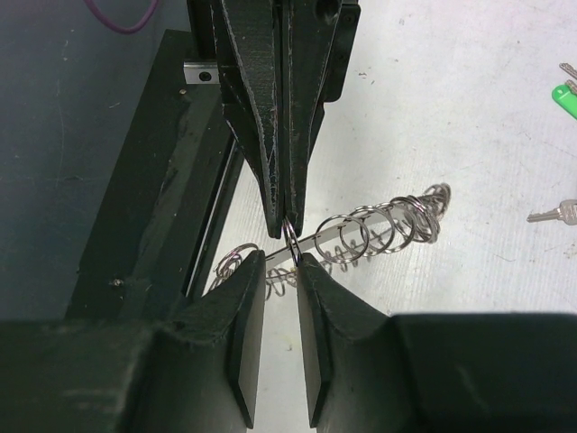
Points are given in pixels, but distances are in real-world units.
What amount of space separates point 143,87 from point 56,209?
188 mm

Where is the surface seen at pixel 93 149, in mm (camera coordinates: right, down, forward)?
(-245, -84, 446)

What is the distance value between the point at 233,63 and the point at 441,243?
29.0 centimetres

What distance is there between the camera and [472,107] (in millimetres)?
387

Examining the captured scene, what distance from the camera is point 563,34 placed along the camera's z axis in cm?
38.9

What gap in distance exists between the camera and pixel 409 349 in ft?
0.104

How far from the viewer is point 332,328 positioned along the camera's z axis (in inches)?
2.76

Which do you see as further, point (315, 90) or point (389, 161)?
point (389, 161)

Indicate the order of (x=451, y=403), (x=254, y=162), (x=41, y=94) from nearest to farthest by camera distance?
(x=451, y=403) < (x=254, y=162) < (x=41, y=94)

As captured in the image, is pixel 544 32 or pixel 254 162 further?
pixel 544 32

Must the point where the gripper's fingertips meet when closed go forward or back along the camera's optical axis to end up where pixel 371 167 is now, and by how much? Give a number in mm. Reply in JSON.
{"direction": "forward", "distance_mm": 240}

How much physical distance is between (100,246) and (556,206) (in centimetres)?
49.5

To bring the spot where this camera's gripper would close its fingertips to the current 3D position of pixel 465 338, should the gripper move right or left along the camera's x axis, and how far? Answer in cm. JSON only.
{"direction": "right", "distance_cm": 1.9}

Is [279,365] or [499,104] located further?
[499,104]

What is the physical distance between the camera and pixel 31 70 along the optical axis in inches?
19.30

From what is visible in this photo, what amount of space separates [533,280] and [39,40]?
0.688 meters

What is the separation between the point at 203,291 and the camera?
38.8cm

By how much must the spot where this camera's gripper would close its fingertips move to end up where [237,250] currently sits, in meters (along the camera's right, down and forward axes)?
(-0.049, 0.018, 0.227)

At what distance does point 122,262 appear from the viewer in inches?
15.99

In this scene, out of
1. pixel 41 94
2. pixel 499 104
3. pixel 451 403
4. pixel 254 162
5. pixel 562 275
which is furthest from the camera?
pixel 41 94

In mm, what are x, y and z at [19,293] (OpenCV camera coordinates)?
(-318, 93, 418)

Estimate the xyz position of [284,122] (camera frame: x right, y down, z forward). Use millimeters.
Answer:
(-1, -33, 127)

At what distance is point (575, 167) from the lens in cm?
35.7

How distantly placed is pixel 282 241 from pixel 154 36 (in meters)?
0.330

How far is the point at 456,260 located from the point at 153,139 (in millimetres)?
370

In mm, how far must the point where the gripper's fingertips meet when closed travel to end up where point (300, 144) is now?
50

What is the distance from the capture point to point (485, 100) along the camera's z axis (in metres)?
0.387
